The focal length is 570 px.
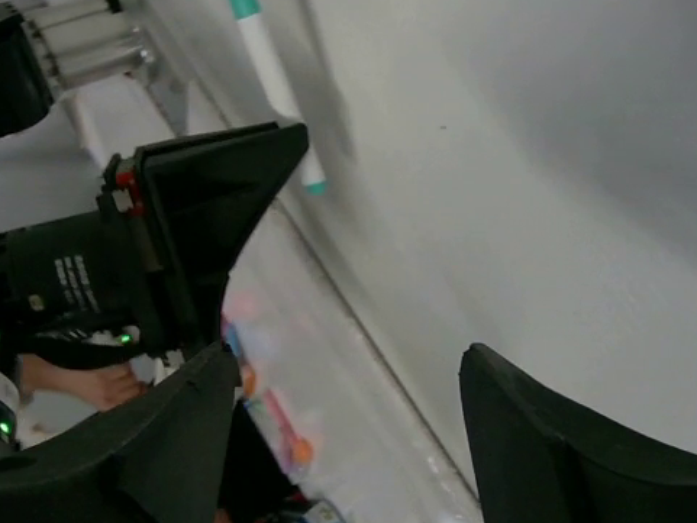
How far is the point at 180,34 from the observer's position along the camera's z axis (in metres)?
0.444

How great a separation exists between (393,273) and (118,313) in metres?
0.154

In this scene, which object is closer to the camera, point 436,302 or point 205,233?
point 205,233

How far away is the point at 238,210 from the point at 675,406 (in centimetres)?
20.6

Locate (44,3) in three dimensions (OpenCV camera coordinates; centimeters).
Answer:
(-42.3, -35.8, 79.8)

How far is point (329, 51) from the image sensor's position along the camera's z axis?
0.941 ft

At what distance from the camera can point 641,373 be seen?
0.701 ft

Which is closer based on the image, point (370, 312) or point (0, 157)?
point (370, 312)

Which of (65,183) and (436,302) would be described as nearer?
(436,302)

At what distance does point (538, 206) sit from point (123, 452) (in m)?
0.181

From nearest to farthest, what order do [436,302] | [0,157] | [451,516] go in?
1. [436,302]
2. [451,516]
3. [0,157]

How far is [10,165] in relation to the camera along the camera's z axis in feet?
3.698

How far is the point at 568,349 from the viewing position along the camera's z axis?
242 mm

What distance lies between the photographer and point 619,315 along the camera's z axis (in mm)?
210

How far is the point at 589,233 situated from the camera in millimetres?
204

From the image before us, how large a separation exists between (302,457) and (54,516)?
0.740 m

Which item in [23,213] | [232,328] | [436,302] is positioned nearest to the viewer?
[436,302]

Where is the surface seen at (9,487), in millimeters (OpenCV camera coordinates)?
(-34, 22, 56)

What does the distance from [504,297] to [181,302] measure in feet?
0.500

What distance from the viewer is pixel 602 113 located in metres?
0.178

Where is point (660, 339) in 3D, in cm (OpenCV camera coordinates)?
(11.1, 2.8, 19.9)

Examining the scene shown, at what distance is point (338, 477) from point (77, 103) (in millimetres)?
706

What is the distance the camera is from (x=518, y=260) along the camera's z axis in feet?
0.795
